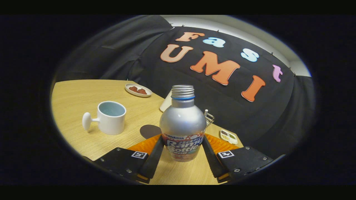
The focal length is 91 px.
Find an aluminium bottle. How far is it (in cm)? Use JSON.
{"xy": [182, 124], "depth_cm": 10.0}
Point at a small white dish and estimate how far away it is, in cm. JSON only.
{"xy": [138, 90], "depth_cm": 54.3}
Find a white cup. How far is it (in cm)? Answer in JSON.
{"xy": [111, 117], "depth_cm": 15.1}
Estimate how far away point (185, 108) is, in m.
0.107
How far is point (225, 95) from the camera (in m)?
0.646
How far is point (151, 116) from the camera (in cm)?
39.1
